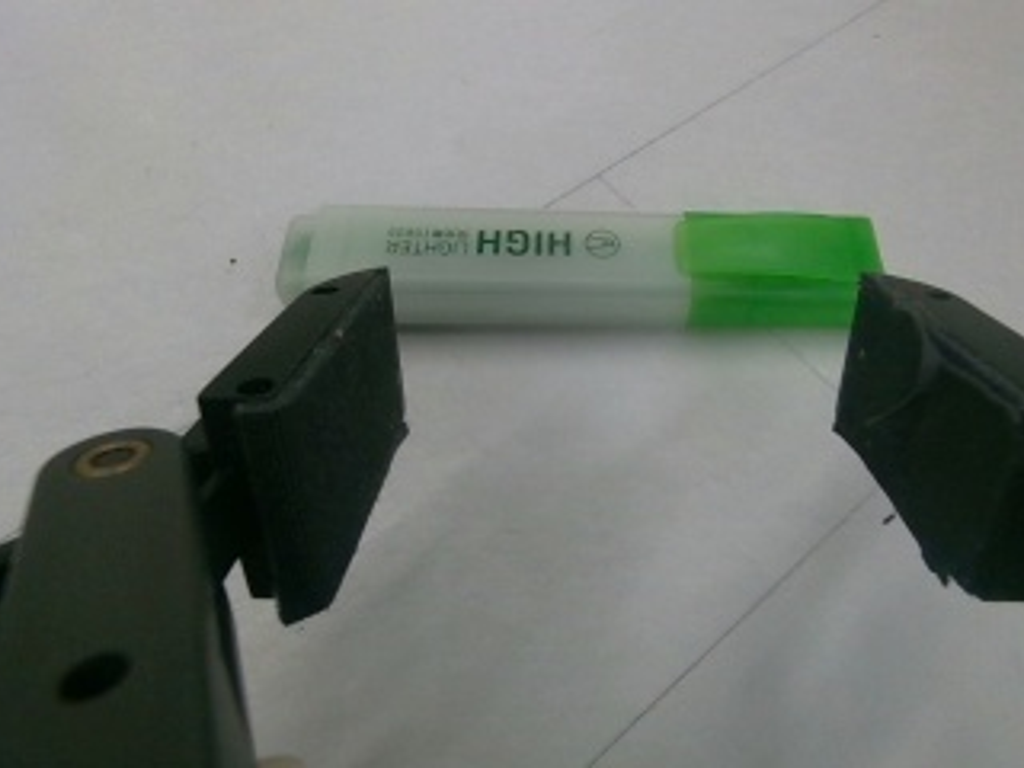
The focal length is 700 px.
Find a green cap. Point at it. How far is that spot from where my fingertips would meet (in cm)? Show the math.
Where the fingertips would meet: at (607, 354), depth ~ 10.8 cm
Green cap: at (772, 264), depth ~ 13.8 cm
Forward = object depth - fingertip depth = 13.8 - 10.8 = 3.0 cm
Right of the fingertips ~ 3.4 cm
Down from the fingertips ~ -1.9 cm
Total distance = sqrt(forward**2 + right**2 + down**2) = sqrt(3.0**2 + 3.4**2 + (-1.9)**2) = 4.9 cm
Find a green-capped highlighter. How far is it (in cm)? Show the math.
Pixel: (494, 267)
Opposite edges: (283, 264), (859, 272)
Size in the image = sqrt((859 - 283)**2 + (272 - 264)**2) = 576 px
Real size ~ 11.5 cm
Distance = focal length * real size / size in the image = 700 * 11.5 / 576 = 14.0 cm
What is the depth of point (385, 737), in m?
0.109
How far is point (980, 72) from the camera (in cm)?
18.6
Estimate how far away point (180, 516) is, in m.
0.065
